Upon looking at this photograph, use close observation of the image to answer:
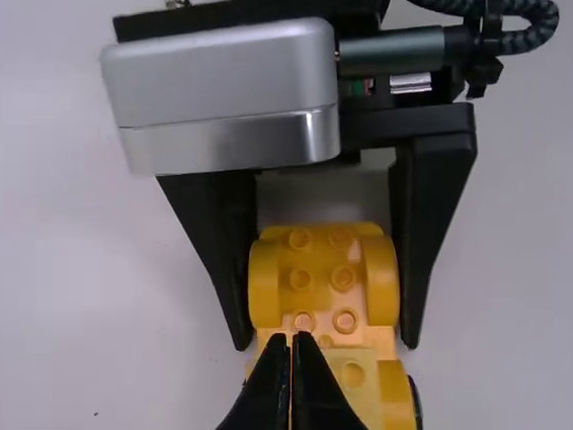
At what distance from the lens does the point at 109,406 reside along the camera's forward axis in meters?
0.165

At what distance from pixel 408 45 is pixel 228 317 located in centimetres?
11.4

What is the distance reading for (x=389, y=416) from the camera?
12.7 centimetres

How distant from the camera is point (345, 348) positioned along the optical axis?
14.0 cm

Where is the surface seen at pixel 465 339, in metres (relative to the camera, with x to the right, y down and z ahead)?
(0.073, 0.051, 0.162)

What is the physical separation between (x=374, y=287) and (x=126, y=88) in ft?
0.350

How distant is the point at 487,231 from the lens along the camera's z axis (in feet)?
0.583

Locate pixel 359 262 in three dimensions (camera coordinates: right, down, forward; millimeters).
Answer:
(29, 19, 154)

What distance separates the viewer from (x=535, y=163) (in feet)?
0.617

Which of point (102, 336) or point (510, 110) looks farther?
point (510, 110)

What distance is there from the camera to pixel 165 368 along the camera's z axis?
0.169 m

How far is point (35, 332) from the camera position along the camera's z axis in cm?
18.0

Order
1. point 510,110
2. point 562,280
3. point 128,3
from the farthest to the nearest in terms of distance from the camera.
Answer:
point 128,3 → point 510,110 → point 562,280

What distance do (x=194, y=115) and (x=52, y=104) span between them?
0.683 ft

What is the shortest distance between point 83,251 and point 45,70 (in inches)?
5.09

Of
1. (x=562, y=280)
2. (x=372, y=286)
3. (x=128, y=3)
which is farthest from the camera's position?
(x=128, y=3)

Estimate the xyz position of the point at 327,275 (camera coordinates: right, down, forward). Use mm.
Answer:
(16, 24, 154)

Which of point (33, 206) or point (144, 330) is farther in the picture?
point (33, 206)

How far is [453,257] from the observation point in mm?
175

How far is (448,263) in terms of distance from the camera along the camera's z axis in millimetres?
174

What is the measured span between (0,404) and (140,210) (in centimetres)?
10.1

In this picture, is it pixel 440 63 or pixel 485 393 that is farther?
pixel 485 393

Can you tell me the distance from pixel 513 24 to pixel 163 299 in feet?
0.785
